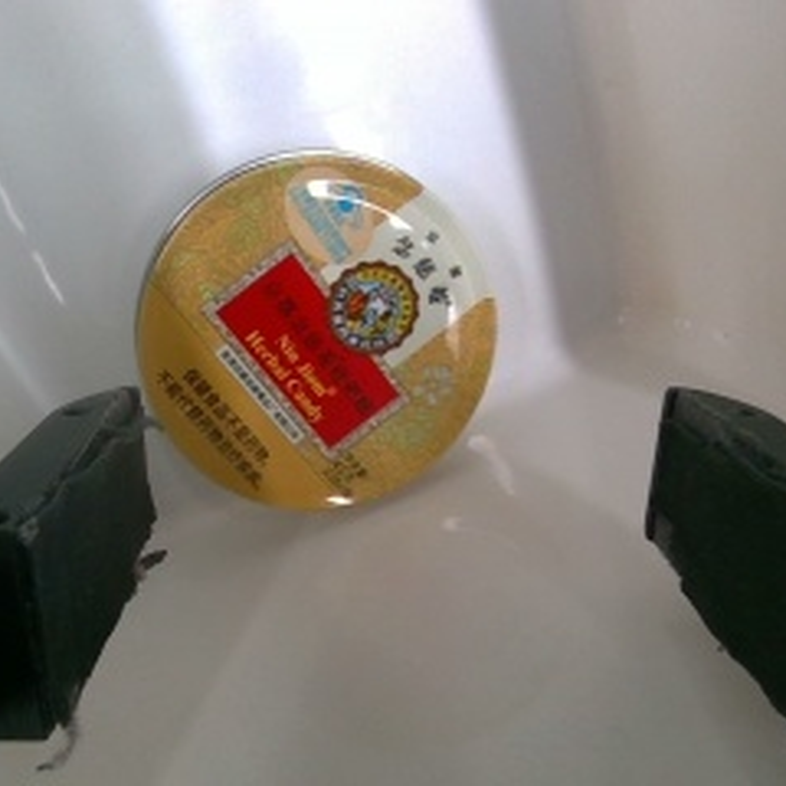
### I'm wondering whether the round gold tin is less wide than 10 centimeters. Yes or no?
yes

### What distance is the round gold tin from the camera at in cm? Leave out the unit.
13.3

